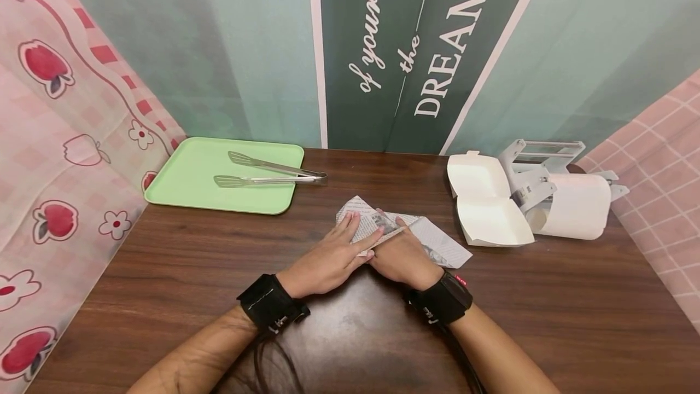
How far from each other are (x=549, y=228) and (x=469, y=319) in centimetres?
27.9

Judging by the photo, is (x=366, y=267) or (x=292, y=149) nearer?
(x=366, y=267)

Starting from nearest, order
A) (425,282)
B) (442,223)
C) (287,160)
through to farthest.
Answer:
(425,282) < (442,223) < (287,160)

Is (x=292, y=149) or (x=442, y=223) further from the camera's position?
(x=292, y=149)

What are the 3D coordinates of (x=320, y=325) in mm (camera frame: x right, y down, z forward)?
(-38, 227, 402)

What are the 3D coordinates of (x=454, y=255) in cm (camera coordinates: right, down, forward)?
(20.4, 12.0, 46.6)

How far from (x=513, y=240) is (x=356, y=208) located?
0.29 metres

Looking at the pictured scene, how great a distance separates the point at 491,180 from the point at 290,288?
19.18 inches

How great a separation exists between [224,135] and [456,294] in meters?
0.62

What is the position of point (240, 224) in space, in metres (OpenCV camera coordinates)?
(-0.208, 0.059, 0.501)

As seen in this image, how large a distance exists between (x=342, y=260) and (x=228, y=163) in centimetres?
38.5

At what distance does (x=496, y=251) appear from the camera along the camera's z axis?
19.07 inches

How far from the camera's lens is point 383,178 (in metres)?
0.59

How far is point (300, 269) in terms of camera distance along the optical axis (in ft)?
1.17

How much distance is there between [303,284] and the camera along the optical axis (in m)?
0.34

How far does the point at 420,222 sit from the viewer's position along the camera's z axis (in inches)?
20.02

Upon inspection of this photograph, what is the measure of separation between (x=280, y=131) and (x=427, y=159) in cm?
37.3

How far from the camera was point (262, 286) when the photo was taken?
0.34 m

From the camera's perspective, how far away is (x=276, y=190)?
0.54m

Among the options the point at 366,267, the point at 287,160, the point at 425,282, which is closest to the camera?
the point at 425,282

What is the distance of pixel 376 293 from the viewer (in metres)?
0.43

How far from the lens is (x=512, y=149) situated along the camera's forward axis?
54.6 cm

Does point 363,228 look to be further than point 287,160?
No
